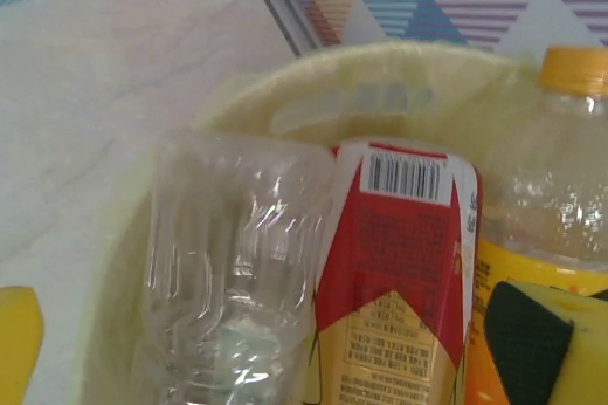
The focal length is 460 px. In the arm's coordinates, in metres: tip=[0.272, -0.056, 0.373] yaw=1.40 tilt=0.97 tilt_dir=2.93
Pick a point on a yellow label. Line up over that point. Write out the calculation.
Yellow label: at (499, 265)
Spot straight below the gripper: (247, 344)
Offset right in the picture ≈ 0.100 m
Offset up in the picture ≈ 0.030 m
Picture right, in the arm's axes = (cos(yaw), sin(yaw)) = (cos(1.40), sin(1.40)) = (0.170, 0.985)
Picture up, in the arm's axes = (-sin(yaw), cos(yaw)) = (-0.985, 0.170)
Move = offset right × picture right + offset up × picture up = 0.100 × (0.170, 0.985) + 0.030 × (-0.985, 0.170) = (-0.013, 0.104) m
Target = tip + move = (0.272, -0.056) + (-0.013, 0.104) = (0.259, 0.048) m
Distance to move = √((-0.013)² + 0.104²) = 0.105 m
Lined up before the move (within 0.02 m)? 0.105 ≥ 0.02, so no
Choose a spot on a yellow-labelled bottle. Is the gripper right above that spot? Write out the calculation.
Yellow-labelled bottle: at (559, 173)
Spot straight below the gripper: (247, 344)
Offset right in the picture ≈ 0.119 m
Offset up in the picture ≈ 0.058 m
Picture right, in the arm's axes = (cos(yaw), sin(yaw)) = (cos(1.40), sin(1.40)) = (0.170, 0.985)
Picture up, in the arm's axes = (-sin(yaw), cos(yaw)) = (-0.985, 0.170)
Move = offset right × picture right + offset up × picture up = 0.119 × (0.170, 0.985) + 0.058 × (-0.985, 0.170) = (-0.037, 0.127) m
Target = tip + move = (0.272, -0.056) + (-0.037, 0.127) = (0.235, 0.071) m
Distance to move = √((-0.037)² + 0.127²) = 0.132 m
Lined up (within 0.02 m)? 0.132 ≥ 0.02, so no
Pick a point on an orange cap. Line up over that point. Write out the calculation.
Orange cap: at (585, 71)
Spot straight below the gripper: (247, 344)
Offset right in the picture ≈ 0.124 m
Offset up in the picture ≈ 0.089 m
Picture right, in the arm's axes = (cos(yaw), sin(yaw)) = (cos(1.40), sin(1.40)) = (0.170, 0.985)
Picture up, in the arm's axes = (-sin(yaw), cos(yaw)) = (-0.985, 0.170)
Move = offset right × picture right + offset up × picture up = 0.124 × (0.170, 0.985) + 0.089 × (-0.985, 0.170) = (-0.067, 0.137) m
Target = tip + move = (0.272, -0.056) + (-0.067, 0.137) = (0.205, 0.081) m
Distance to move = √((-0.067)² + 0.137²) = 0.153 m
Lined up before the move (within 0.02 m)? 0.153 ≥ 0.02, so no
